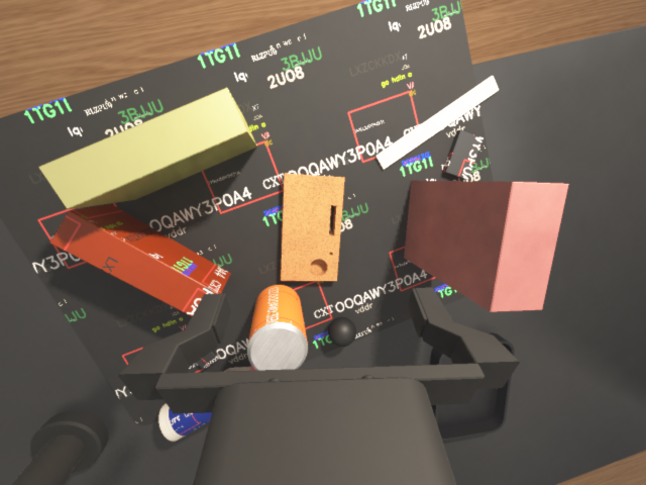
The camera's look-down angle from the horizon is 75 degrees.
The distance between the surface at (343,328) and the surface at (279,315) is 126 mm.
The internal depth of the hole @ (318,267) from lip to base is 15 mm.
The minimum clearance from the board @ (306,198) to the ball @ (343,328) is 58 mm.
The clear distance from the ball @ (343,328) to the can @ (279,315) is 48 mm.
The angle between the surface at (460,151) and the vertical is 89 degrees.
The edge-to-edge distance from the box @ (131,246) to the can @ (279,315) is 50 mm.
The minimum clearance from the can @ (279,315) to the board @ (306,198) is 10 mm.
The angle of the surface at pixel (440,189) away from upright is 0 degrees.
